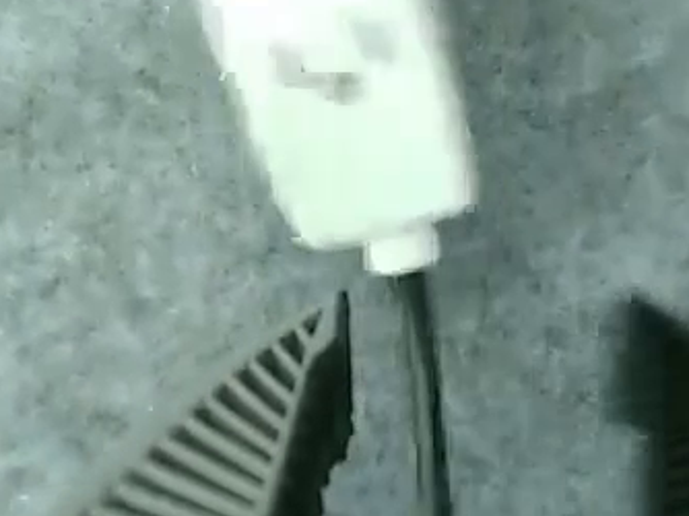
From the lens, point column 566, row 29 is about 15.6 cm away.
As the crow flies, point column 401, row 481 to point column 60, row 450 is 5.8 cm.
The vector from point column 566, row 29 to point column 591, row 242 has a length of 3.7 cm.
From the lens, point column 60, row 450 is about 17.0 cm away.
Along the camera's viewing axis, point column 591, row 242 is 16.0 cm out.
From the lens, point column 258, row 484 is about 9.5 cm away.
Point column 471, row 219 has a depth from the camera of 16.1 cm.
